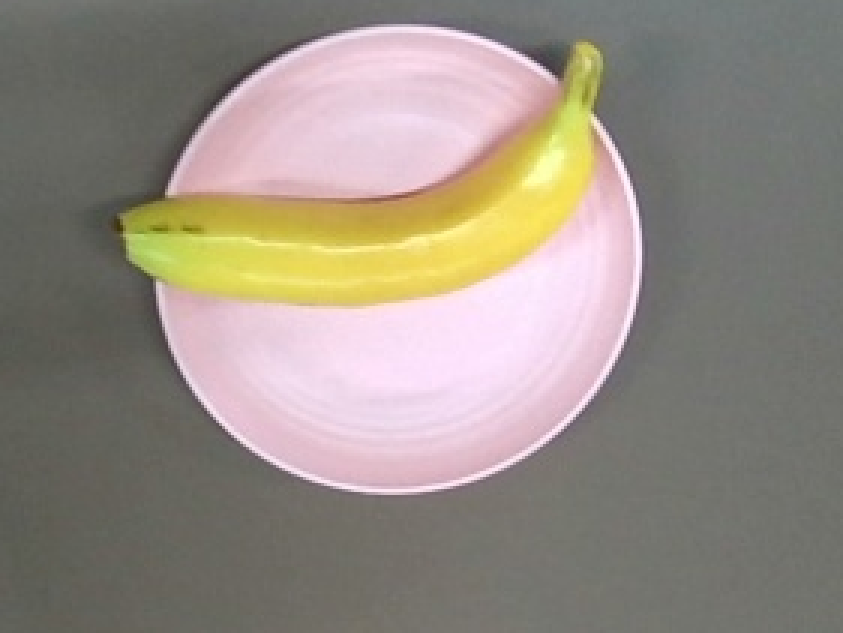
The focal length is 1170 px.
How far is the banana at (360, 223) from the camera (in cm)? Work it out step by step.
Real size: about 16.3 cm
Edges: (190, 287), (592, 138)
Apparent size = sqrt((592 - 190)^2 + (287 - 138)^2) = 429 px
Depth = focal length * real size / apparent size = 1170 * 16.3 / 429 = 44.5 cm
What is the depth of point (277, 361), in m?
0.498
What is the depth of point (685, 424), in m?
0.520
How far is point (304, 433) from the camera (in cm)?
50.5
